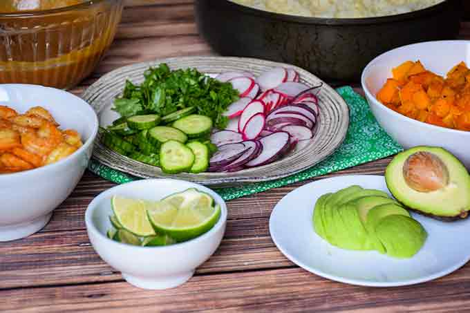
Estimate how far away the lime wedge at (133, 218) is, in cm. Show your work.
Edges: (112, 196), (155, 234)
Physical size ≈ 4.4 cm
Size in pixels = sqrt((155 - 112)^2 + (234 - 196)^2) = 57 px
Focal length ≈ 1070 px
Depth = focal length * physical size / size in pixels = 1070 * 4.4 / 57 = 82.6 cm
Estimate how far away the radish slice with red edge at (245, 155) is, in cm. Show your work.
Edges: (257, 140), (231, 171)
Physical size ≈ 3.7 cm
Size in pixels = sqrt((257 - 231)^2 + (171 - 140)^2) = 40 px
Depth = focal length * physical size / size in pixels = 1070 * 3.7 / 40 = 99.0 cm
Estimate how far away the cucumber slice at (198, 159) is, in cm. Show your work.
Edges: (197, 141), (197, 173)
Physical size ≈ 2.9 cm
Size in pixels = 173 - 141 = 32 px
Depth = focal length * physical size / size in pixels = 1070 * 2.9 / 32 = 97.0 cm
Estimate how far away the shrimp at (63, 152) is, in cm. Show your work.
Edges: (44, 164), (75, 146)
Physical size ≈ 2.9 cm
Size in pixels = sqrt((75 - 44)^2 + (164 - 146)^2) = 36 px
Depth = focal length * physical size / size in pixels = 1070 * 2.9 / 36 = 86.2 cm
